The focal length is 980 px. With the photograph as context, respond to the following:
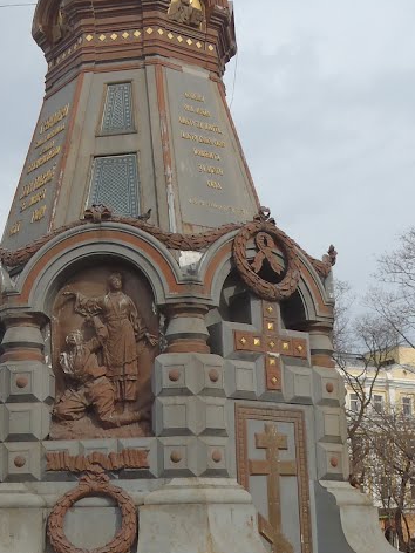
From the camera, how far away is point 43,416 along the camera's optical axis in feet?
38.4

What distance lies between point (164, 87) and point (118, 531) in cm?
643

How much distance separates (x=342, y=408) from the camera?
13611mm

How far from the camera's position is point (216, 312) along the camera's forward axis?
12301mm

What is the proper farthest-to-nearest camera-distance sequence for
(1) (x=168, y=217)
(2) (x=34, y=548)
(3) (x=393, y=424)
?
(3) (x=393, y=424), (1) (x=168, y=217), (2) (x=34, y=548)

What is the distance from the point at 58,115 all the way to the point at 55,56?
1.48 metres

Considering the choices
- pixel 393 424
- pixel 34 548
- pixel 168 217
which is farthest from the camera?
pixel 393 424

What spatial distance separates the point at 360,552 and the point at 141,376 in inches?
132

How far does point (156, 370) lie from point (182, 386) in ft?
1.23

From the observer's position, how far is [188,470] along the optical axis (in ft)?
36.8

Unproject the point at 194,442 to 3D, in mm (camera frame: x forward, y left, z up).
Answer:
(11302, 159, -1902)

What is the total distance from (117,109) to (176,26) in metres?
1.74

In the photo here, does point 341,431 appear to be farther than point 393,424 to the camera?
No

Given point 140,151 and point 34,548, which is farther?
point 140,151

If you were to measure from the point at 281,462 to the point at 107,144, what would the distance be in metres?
5.00

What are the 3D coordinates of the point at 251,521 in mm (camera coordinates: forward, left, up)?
(11136, -489, -2764)

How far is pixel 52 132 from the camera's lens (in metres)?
14.5

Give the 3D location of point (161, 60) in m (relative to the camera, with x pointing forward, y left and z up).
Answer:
(14.39, 0.68, 3.15)

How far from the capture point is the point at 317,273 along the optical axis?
1375 centimetres

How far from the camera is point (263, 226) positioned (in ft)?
42.5

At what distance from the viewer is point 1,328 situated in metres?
13.0

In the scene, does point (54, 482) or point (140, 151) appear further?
point (140, 151)

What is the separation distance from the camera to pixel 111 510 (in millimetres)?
11016
